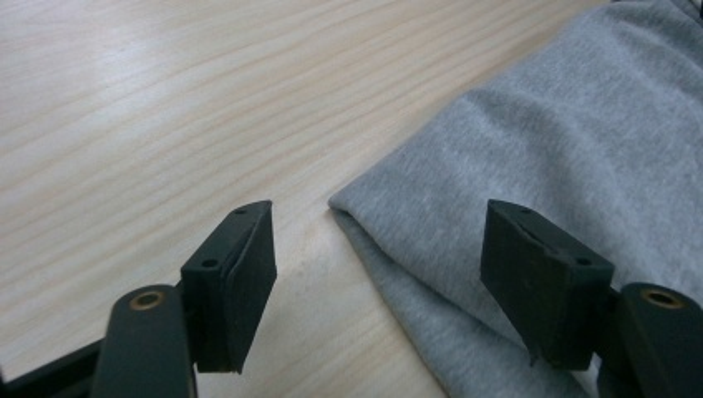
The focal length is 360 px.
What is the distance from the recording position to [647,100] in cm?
18.0

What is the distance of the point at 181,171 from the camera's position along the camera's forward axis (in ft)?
0.48

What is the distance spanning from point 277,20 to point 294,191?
10.8cm

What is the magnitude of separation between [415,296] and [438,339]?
1.6cm

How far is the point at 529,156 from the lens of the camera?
15.6cm

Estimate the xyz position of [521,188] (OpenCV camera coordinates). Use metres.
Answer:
(0.070, -0.005, 0.147)

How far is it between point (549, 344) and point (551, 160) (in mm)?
105

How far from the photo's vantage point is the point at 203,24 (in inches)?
7.42

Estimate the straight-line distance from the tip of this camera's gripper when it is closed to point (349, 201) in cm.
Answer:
3.4

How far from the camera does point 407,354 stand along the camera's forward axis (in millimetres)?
127

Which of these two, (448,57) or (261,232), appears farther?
(448,57)

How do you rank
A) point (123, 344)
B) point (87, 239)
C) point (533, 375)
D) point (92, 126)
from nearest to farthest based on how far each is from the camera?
point (123, 344) → point (533, 375) → point (87, 239) → point (92, 126)

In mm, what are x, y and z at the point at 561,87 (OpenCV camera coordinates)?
(105, -56, 179)

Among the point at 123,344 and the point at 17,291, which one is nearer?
the point at 123,344

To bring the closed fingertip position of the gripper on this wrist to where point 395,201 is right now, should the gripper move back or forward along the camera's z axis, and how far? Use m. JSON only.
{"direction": "forward", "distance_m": 0.031}

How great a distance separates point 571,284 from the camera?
0.212ft

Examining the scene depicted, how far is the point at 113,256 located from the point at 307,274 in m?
0.07

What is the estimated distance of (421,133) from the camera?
0.16 m

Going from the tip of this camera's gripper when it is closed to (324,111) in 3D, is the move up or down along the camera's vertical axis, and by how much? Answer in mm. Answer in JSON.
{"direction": "up", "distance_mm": 49}

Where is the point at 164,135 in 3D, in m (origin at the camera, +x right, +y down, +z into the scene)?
(-0.081, -0.028, 0.155)

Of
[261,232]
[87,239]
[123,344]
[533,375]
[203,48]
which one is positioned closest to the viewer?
[123,344]

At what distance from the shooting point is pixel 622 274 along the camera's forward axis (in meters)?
0.12

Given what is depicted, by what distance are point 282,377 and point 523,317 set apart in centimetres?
8.0

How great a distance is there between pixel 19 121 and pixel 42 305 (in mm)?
81

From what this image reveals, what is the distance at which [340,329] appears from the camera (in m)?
0.13

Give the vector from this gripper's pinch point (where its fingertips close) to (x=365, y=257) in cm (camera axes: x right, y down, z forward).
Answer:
(-0.4, 1.5, 2.5)

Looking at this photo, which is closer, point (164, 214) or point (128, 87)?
point (164, 214)
